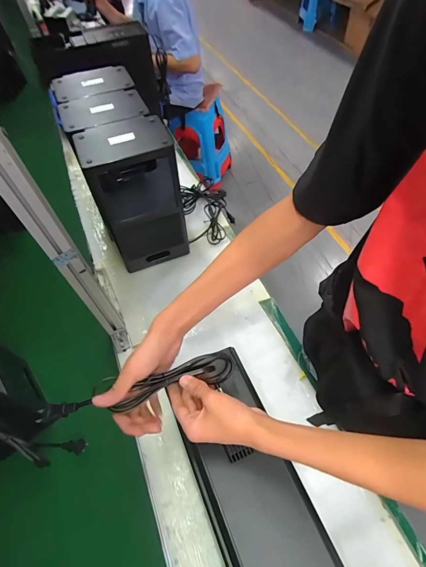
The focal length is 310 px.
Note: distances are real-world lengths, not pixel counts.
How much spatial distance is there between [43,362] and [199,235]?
0.683m

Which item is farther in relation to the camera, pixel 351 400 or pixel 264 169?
pixel 264 169

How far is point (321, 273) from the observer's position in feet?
3.752

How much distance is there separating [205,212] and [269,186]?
4.847 feet

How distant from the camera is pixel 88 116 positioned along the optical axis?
730mm

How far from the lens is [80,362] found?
44.55 inches

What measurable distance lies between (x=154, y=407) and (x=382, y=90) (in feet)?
1.532

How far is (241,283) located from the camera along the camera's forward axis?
0.432 m

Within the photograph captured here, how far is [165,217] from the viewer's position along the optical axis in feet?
2.631

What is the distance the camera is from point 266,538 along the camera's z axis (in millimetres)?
418

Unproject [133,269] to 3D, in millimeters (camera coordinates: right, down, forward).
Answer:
(-226, -39, 899)

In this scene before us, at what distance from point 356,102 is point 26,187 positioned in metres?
0.414

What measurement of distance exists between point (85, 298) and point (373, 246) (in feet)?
1.840

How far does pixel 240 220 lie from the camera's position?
2.278 m

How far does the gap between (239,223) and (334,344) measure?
1.839 meters

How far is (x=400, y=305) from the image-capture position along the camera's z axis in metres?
0.321

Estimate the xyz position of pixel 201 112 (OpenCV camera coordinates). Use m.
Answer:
(-0.067, -0.984, 1.818)

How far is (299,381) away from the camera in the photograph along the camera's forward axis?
713 mm

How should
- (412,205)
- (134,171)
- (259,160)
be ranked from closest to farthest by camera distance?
1. (412,205)
2. (134,171)
3. (259,160)

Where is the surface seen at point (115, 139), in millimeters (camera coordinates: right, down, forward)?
(-205, -303, 668)

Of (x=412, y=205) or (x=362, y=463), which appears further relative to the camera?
(x=362, y=463)

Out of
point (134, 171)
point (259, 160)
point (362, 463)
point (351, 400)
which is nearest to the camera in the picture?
point (362, 463)

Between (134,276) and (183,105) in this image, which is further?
(183,105)
